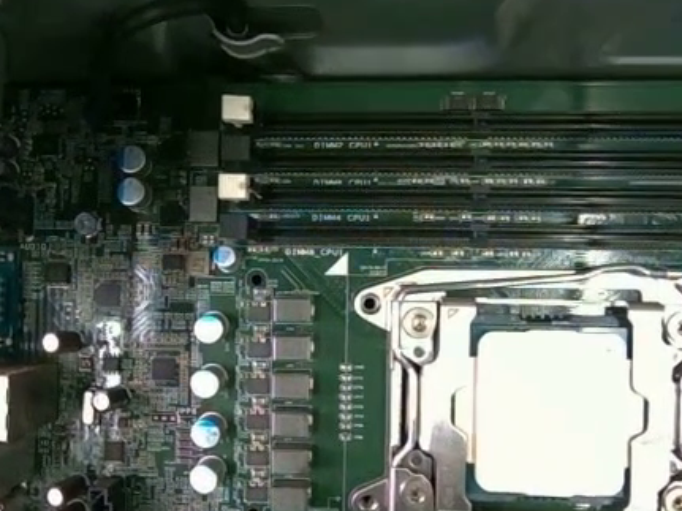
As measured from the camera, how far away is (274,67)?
0.568 ft

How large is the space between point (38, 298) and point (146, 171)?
49 millimetres

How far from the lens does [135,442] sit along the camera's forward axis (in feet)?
0.570

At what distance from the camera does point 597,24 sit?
0.153m

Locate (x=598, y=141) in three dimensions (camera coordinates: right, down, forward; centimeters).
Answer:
(6.9, -3.1, 17.7)

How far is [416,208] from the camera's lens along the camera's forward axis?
0.177 metres

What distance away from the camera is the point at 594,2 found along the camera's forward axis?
14.2 centimetres

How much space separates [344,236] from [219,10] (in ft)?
0.218

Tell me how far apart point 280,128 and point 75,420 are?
0.334ft

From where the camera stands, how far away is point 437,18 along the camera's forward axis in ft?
0.496

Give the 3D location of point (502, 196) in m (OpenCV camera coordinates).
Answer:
(0.044, -0.016, 0.177)

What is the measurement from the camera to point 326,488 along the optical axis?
17.3cm

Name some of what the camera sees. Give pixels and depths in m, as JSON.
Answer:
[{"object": "cpu cover", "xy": [418, 404], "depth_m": 0.169}]

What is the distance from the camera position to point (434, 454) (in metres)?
0.167

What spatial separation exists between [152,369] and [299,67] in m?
0.094
